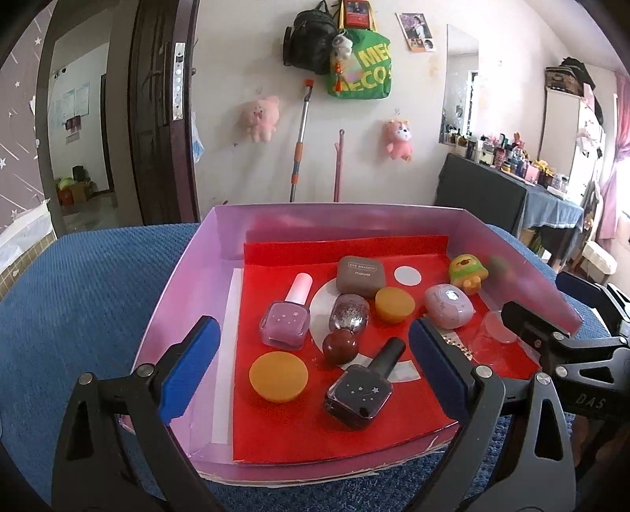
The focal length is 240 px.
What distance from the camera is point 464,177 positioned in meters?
1.197

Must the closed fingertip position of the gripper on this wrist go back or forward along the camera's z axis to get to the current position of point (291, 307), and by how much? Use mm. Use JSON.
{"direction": "forward", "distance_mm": 57}

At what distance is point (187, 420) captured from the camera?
11.0cm

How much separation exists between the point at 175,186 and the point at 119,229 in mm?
338

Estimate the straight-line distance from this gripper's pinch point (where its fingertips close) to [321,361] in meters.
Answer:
0.059

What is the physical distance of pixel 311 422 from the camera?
125mm

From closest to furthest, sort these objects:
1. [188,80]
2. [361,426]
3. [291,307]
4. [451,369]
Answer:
1. [451,369]
2. [361,426]
3. [291,307]
4. [188,80]

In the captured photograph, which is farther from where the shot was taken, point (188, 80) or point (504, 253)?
point (188, 80)

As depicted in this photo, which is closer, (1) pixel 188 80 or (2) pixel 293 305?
(2) pixel 293 305

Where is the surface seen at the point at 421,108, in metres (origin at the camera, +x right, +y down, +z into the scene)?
(0.640, -0.843, 1.147)

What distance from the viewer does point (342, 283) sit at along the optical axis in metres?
0.223

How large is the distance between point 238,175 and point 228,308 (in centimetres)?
116.8

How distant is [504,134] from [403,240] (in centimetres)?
192.7

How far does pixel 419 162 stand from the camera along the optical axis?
132.9 cm

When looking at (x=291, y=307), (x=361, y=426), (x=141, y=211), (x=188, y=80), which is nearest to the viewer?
(x=361, y=426)

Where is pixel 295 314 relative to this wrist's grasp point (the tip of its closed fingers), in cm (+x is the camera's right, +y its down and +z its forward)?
(-1.3, 1.4, 5.1)

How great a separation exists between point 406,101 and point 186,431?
1.523m

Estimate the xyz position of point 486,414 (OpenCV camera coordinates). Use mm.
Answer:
(49, 47, 44)

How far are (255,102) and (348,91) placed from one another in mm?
448

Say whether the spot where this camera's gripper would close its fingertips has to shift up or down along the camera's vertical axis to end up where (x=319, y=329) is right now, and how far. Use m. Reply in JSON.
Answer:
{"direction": "down", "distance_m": 0.030}

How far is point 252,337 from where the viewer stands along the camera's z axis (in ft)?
0.596

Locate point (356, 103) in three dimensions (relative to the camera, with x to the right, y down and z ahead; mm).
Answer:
(232, -777, 1097)

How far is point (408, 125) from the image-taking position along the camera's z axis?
1194 millimetres

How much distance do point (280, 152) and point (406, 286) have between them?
113.1 centimetres

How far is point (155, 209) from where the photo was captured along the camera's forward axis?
0.857 m

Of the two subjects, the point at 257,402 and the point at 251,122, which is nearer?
the point at 257,402

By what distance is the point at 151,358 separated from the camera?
3.70 inches
